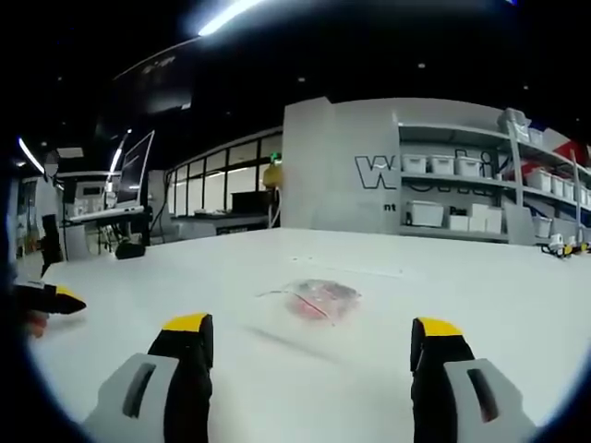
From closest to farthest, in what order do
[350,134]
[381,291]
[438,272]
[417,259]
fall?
[381,291] → [438,272] → [417,259] → [350,134]

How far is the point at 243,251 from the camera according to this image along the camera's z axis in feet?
1.72

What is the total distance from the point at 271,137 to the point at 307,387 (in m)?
4.16

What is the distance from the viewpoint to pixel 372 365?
0.12 m

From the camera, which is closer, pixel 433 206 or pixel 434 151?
pixel 433 206

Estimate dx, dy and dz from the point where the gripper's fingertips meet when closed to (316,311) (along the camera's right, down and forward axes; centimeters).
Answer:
(0.1, 4.3, 9.4)

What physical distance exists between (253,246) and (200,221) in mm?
1875

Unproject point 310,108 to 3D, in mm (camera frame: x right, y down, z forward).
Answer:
(69, -1837, 2553)

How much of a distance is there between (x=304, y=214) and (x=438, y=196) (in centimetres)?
186.9

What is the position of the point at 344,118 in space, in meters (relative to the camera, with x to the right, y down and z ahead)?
(0.568, -1.635, 2.505)

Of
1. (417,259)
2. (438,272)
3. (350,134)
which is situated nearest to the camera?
(438,272)

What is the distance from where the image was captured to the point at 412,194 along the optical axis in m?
2.26

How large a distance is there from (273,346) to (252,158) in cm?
426.7

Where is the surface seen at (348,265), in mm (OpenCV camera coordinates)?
(92, 77, 413)

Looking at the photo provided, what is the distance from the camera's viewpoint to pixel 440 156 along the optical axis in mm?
1636

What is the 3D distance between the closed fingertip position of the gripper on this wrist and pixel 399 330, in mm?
107

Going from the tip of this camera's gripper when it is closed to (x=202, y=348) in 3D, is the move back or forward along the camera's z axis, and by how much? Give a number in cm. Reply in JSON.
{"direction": "back", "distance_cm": 5.6}

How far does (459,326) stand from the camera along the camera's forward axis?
148mm

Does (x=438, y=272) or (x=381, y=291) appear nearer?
(x=381, y=291)

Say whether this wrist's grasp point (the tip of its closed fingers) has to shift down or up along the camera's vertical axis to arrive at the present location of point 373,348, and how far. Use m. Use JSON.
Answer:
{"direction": "down", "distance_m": 0.052}

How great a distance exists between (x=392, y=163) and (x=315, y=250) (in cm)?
229.6

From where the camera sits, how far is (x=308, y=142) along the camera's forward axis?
262.4 centimetres

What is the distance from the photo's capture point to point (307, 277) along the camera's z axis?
13.35 inches

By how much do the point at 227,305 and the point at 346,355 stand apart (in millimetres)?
160

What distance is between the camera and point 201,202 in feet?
15.37

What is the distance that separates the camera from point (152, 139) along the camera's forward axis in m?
0.42
